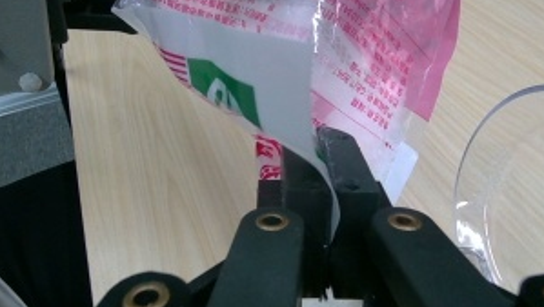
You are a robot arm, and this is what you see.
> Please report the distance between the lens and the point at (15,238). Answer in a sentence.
The scene depth at the point at (15,238) is 37 centimetres.
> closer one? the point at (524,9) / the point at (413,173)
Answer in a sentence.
In this photo, of the point at (524,9) and the point at (413,173), the one closer to the camera is the point at (413,173).
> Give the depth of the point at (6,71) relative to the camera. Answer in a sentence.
Looking through the camera, the point at (6,71) is about 11 centimetres away.
